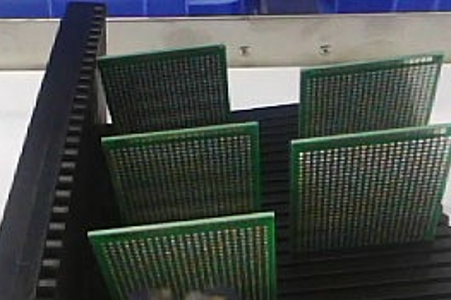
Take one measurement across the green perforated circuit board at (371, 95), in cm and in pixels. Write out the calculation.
True span ≈ 6.2 cm
Opposite edges: (300, 104), (436, 88)
Span in pixels = √((436 - 300)² + (104 - 88)²) = 137 px
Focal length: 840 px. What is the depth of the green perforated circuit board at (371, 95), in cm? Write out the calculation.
Depth = focal length × true span / span in pixels = 840 × 6.2 / 137 = 38.0 cm
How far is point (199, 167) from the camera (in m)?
0.33
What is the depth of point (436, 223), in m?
0.35
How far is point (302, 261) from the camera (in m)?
0.35
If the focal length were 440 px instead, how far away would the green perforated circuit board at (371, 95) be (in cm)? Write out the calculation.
Depth = focal length × true span / span in pixels = 440 × 6.2 / 137 = 19.9 cm
